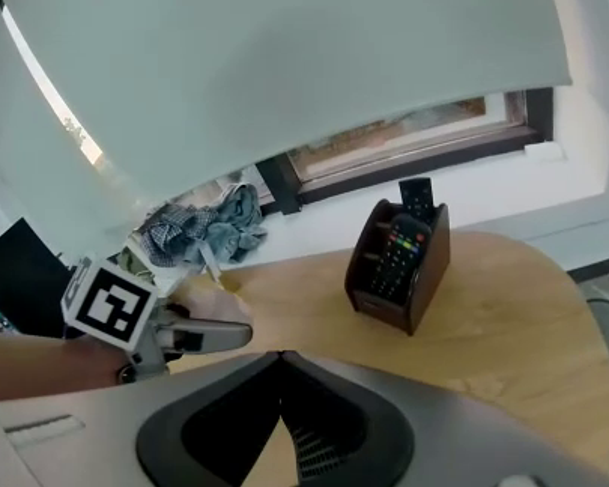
Question: If I'm looking through this camera, how far away is point column 95, row 230? Measure in millimeters. No need to be exact.
Answer: 1263 mm

Question: How far away from the viewer does point column 418, row 352 sit? Measure in millimeters. No need to be exact.
Answer: 274 mm

Question: Depth-wise, how much farther is point column 469, row 206 than point column 424, row 326? Measure in millimeters. No need to be exact.
Answer: 222 mm

Question: What's the z-distance of point column 421, row 202 from the camera? Measure in millimeters. No need to be exact.
Answer: 294 mm

Question: Estimate depth: point column 149, row 66. Measure in millimeters. No need to be exact.
Answer: 530 mm

